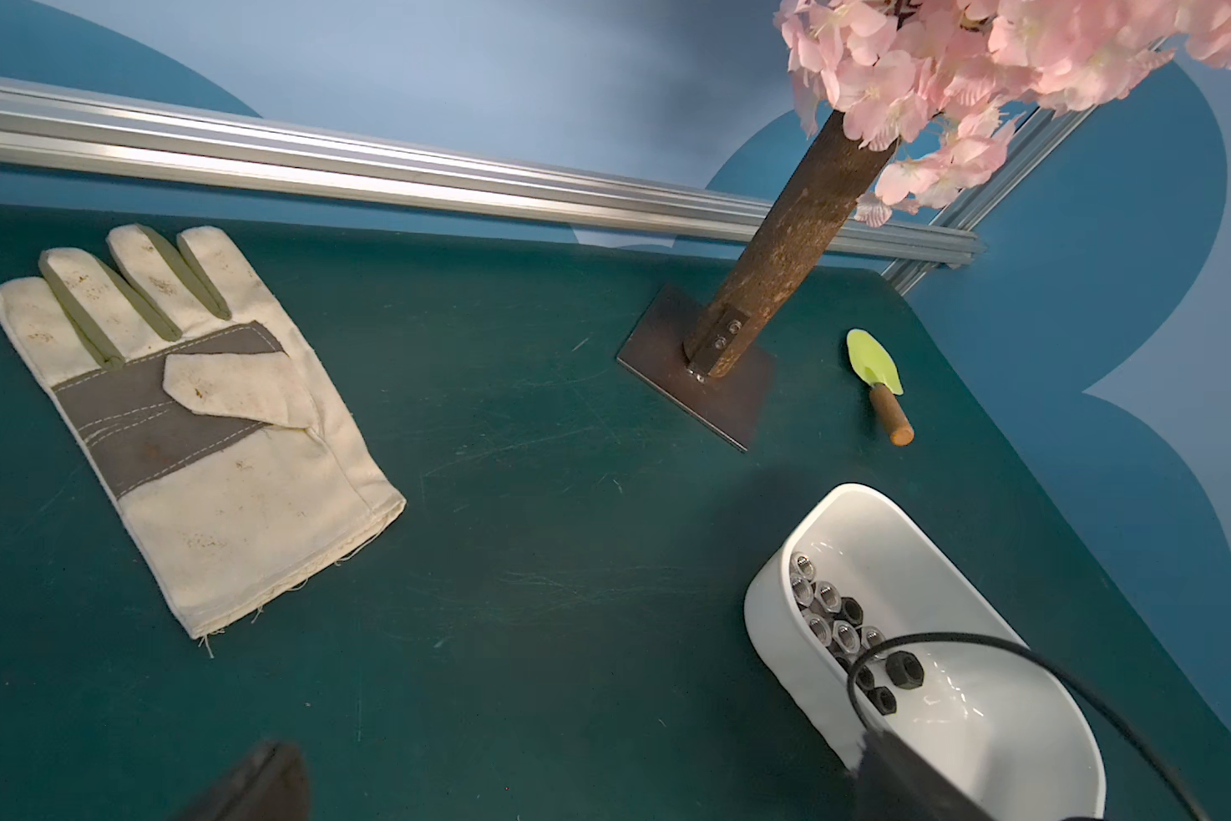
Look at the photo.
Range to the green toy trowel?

About 62.2 centimetres.

